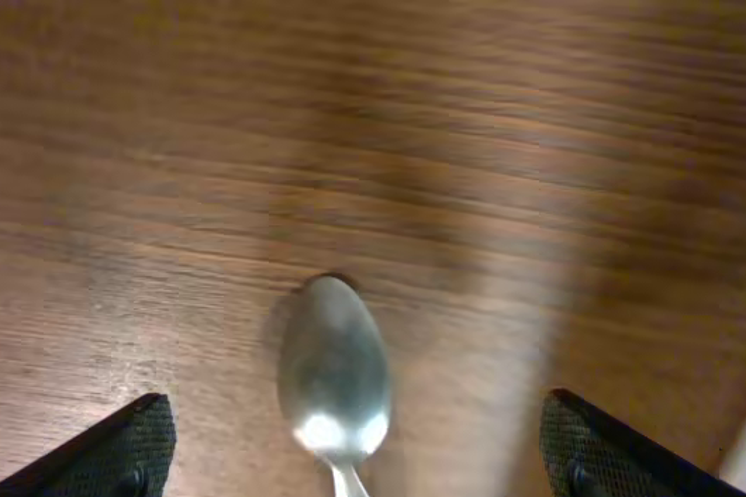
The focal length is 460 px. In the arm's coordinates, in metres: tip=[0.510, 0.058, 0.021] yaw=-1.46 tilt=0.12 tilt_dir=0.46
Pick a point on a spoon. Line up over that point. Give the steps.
Spoon: at (332, 370)
Spot straight below the gripper: (359, 373)
Offset right in the image ≈ -0.007 m
Offset up in the image ≈ 0.002 m
Image right, in the arm's axes = (cos(yaw), sin(yaw)) = (cos(-1.46), sin(-1.46)) = (0.111, -0.994)
Image up, in the arm's axes = (-sin(yaw), cos(yaw)) = (0.994, 0.111)
Move = offset right × image right + offset up × image up = -0.007 × (0.111, -0.994) + 0.002 × (0.994, 0.111) = (0.001, 0.007) m
Goal = tip + move = (0.510, 0.058) + (0.001, 0.007) = (0.511, 0.065) m
Length of the move = √(0.001² + 0.007²) = 0.007 m
Lined up already (within 0.02 m)? 0.007 < 0.02, so yes
